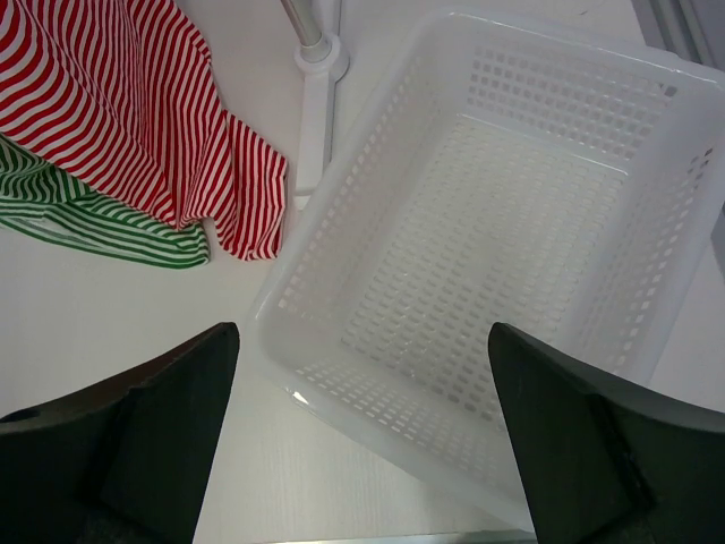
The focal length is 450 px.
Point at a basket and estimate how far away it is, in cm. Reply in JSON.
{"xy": [525, 178], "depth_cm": 42.7}
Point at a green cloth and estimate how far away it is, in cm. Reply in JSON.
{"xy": [69, 210], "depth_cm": 49.8}
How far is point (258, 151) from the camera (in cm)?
48.0
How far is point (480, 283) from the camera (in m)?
0.409
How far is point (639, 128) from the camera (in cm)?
37.1
